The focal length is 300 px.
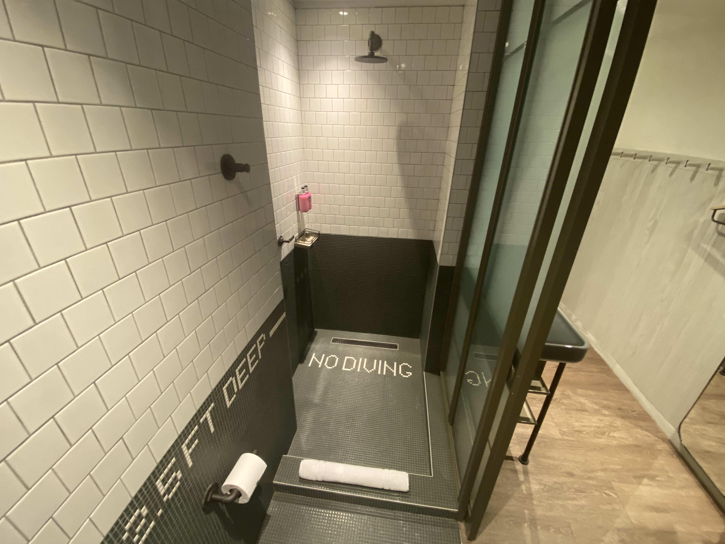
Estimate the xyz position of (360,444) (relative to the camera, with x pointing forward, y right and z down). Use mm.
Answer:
(1892, -13, 1081)

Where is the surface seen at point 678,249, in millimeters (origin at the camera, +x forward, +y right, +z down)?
(2035, 2134, -152)

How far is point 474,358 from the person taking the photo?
1.62 meters

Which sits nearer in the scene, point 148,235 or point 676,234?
point 148,235

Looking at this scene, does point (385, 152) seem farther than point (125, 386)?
Yes

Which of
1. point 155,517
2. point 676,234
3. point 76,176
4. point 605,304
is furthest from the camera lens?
point 605,304

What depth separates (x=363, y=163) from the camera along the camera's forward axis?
2.29 meters

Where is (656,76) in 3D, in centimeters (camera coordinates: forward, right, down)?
(222, 217, -144)

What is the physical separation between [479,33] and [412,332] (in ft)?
7.26

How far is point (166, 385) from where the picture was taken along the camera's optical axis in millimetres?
835

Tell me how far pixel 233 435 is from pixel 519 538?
151 cm

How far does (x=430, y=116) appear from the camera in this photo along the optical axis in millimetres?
2109

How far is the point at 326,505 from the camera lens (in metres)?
1.65

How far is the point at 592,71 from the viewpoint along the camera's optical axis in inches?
29.9

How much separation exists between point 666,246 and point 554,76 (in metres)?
1.94

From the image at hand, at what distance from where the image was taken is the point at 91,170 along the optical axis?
1.96ft

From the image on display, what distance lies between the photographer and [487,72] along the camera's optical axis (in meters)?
1.61

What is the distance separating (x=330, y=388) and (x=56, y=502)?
5.95 feet

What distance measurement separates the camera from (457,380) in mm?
1857

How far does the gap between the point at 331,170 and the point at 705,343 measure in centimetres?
264

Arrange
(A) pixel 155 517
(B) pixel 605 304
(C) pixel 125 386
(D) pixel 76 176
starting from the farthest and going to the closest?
(B) pixel 605 304 > (A) pixel 155 517 > (C) pixel 125 386 > (D) pixel 76 176

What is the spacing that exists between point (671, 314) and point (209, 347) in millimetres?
2792

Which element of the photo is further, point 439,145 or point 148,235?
point 439,145
